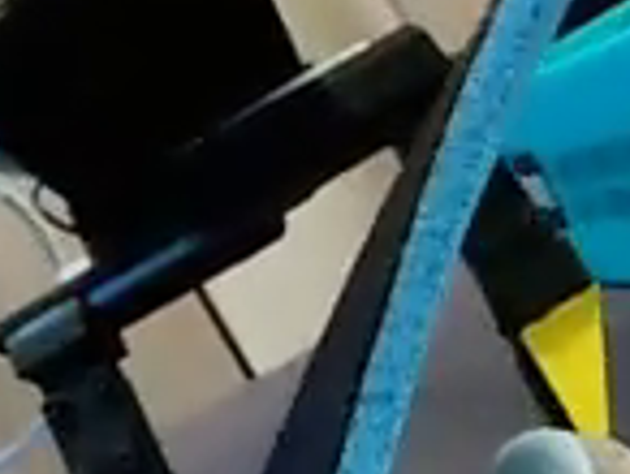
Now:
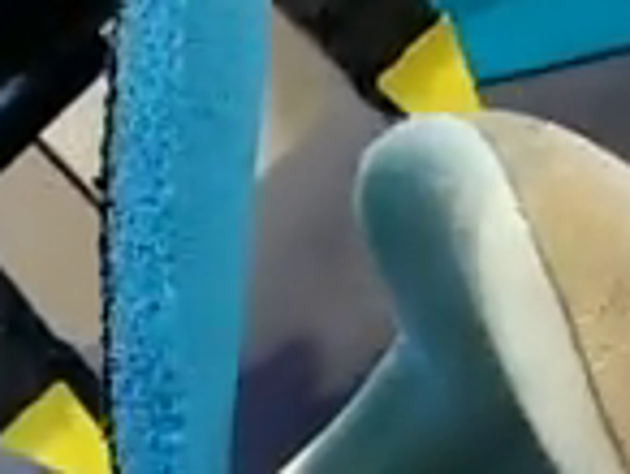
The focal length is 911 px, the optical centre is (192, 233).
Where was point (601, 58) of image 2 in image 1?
out of view
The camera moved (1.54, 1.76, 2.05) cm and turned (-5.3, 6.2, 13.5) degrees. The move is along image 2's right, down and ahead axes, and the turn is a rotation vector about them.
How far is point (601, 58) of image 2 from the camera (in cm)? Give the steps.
Match in image 1: out of view, so can't triangulate
Depth ~ 42.1 cm
